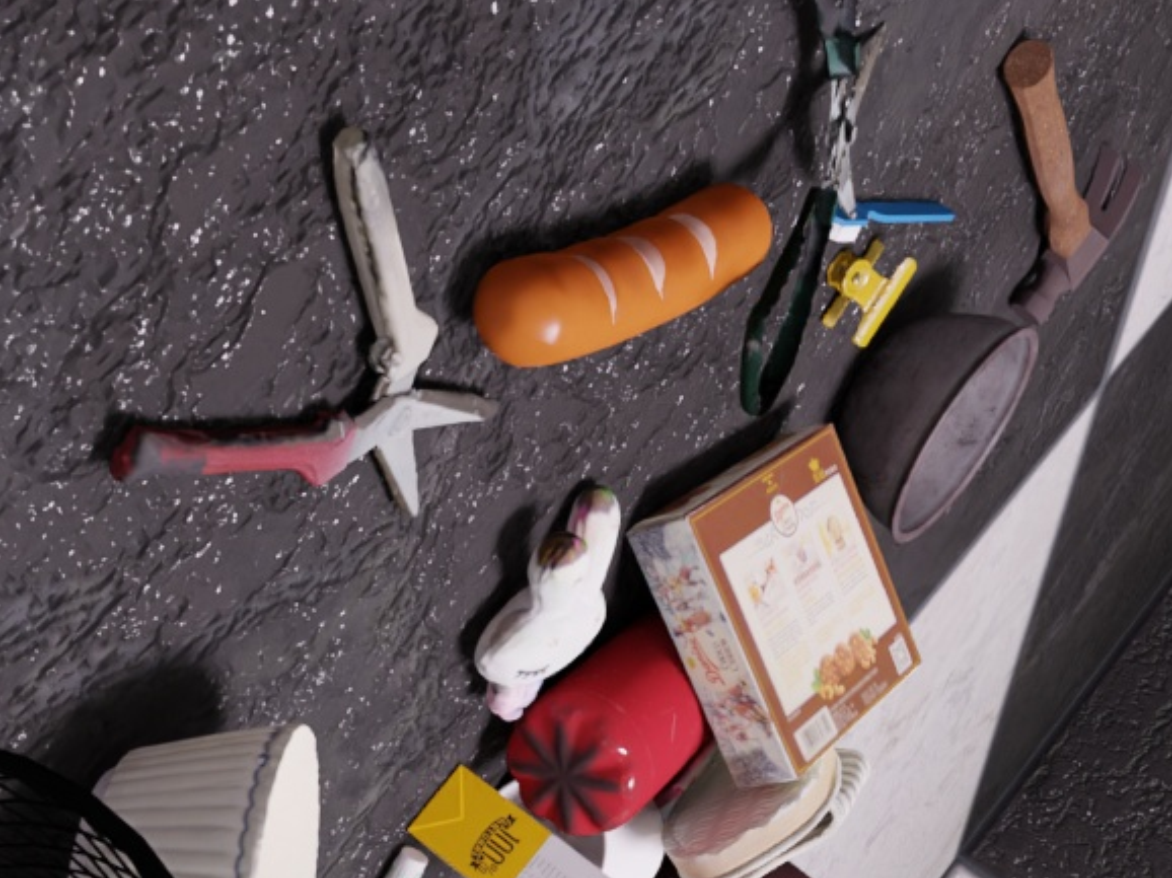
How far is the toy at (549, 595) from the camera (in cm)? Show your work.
Edge pixels: (620, 503), (488, 709)
True span ≈ 10.9 cm
Apparent span = √((620 − 488)² + (709 − 503)²) = 245 px
Focal length ≈ 1860 px
Depth = focal length × true span / apparent span = 1860 × 10.9 / 245 = 82.8 cm
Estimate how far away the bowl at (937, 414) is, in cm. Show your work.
Edge pixels: (1023, 319), (892, 539)
True span ≈ 15.0 cm
Apparent span = √((1023 − 892)² + (539 − 319)²) = 256 px
Depth = focal length × true span / apparent span = 1860 × 15.0 / 256 = 109.0 cm
